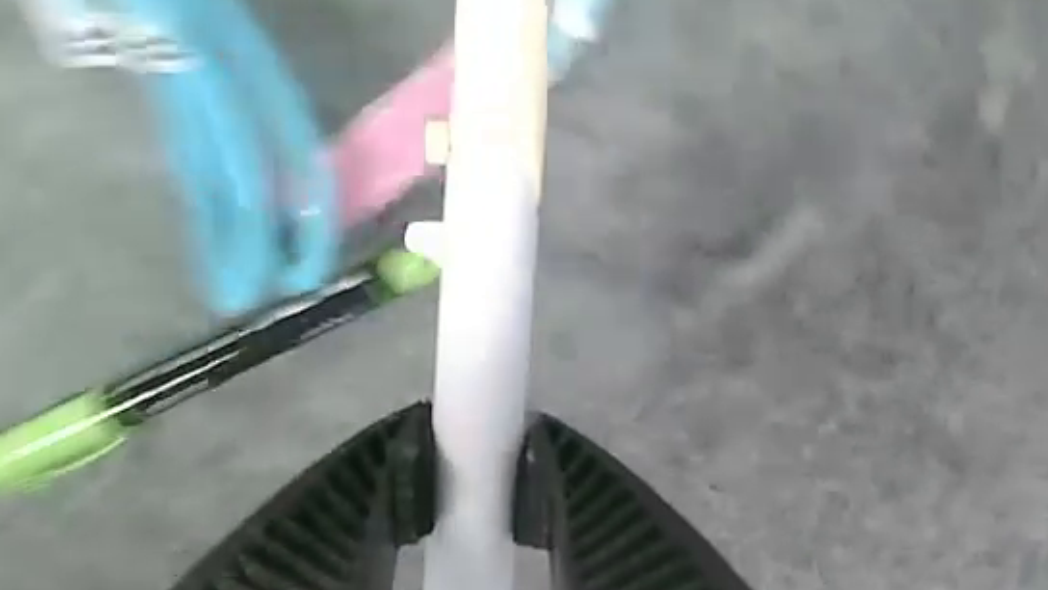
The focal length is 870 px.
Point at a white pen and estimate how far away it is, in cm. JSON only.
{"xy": [499, 184], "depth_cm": 12.1}
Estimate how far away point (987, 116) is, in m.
0.198
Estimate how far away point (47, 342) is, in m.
0.205
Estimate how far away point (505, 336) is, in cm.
12.4
